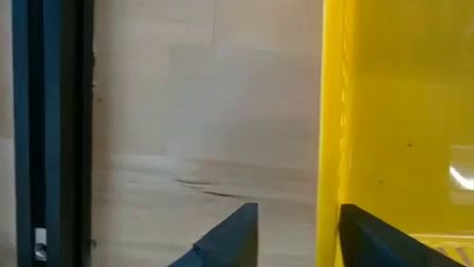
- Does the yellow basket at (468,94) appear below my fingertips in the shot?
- No.
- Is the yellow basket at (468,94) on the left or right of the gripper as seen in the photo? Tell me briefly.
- Pretty sure it's right.
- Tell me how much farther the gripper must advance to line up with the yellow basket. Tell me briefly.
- Roughly 4.1 cm ahead of the tips.
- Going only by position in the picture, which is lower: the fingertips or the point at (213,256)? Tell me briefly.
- In the picture, the point at (213,256) appears lower than the fingertips.
